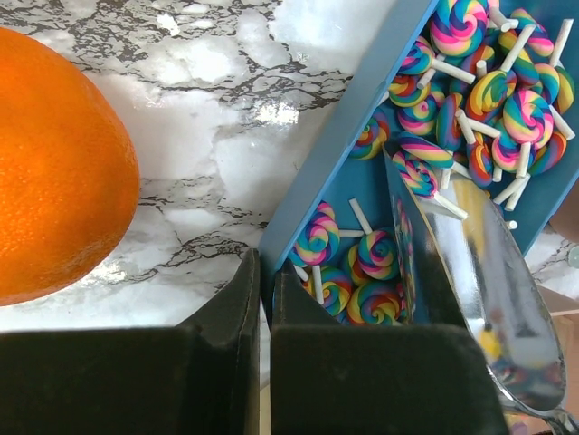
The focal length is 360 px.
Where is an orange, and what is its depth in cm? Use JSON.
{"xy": [69, 171], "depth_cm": 8.4}
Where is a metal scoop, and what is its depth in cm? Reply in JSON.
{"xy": [503, 308], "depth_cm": 12.1}
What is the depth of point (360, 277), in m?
0.165
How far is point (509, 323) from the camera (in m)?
0.118
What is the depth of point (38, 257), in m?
0.086
